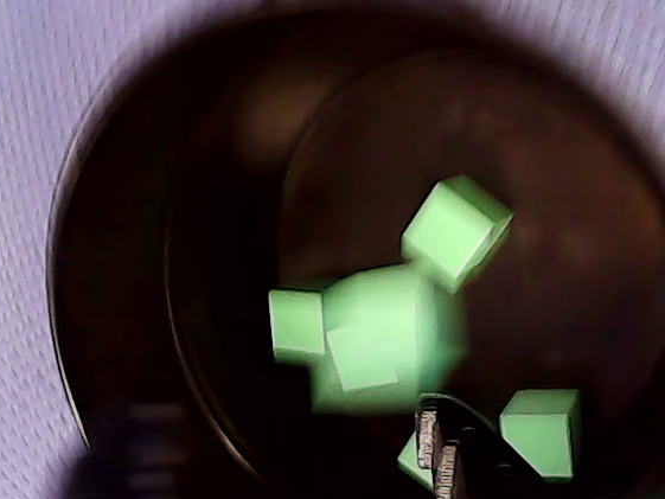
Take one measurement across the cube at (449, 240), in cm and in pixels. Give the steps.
Physical size ≈ 3.0 cm
Opposite edges: (429, 270), (484, 191)
Apparent size = sqrt((484 - 429)^2 + (270 - 191)^2) = 96 px
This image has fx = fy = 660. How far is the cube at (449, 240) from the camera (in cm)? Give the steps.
Distance from the camera = focal length * physical size / apparent size = 660 * 3.0 / 96 = 20.6 cm
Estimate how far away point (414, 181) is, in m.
0.21
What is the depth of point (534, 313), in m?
0.20
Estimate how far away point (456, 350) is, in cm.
21.0
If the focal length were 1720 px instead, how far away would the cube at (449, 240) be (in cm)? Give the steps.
Distance from the camera = focal length * physical size / apparent size = 1720 * 3.0 / 96 = 53.8 cm
